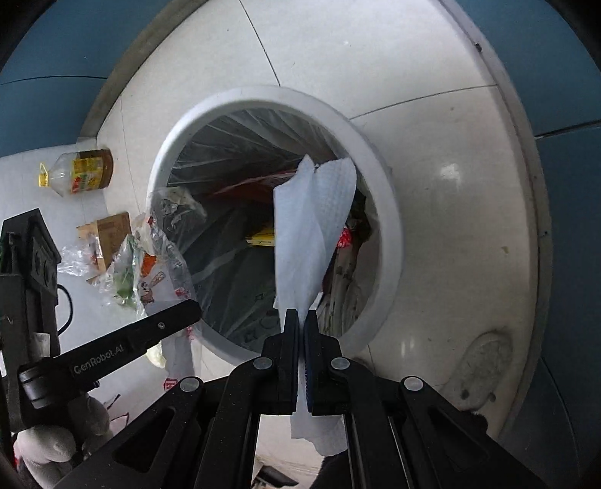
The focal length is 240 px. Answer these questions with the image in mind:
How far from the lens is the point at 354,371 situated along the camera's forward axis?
7.1 cm

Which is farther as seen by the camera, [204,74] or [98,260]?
[98,260]

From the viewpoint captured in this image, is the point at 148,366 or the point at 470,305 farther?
the point at 148,366

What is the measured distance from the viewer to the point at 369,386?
63 millimetres

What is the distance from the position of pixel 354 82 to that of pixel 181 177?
241mm

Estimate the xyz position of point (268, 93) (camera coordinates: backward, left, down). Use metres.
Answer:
(-0.116, 0.019, -0.088)

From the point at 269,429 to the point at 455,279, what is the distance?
0.711 metres

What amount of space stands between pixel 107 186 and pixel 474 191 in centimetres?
113.7

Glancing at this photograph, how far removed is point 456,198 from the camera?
0.239 meters

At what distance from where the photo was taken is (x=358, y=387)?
6.4 centimetres

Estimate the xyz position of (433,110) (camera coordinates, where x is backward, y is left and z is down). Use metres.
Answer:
(-0.222, -0.161, -0.166)

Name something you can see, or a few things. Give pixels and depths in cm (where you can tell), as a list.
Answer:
- torn cardboard box [109, 235]: 60.5 cm
- white paper towel [310, 233]
- yellow-labelled oil bottle [79, 170]

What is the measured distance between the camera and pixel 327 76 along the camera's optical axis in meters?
0.263

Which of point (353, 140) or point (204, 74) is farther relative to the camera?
point (204, 74)

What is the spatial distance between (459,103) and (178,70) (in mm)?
626

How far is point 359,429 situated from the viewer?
0.047 meters

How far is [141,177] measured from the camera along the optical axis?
0.585 metres

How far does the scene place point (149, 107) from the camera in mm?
506
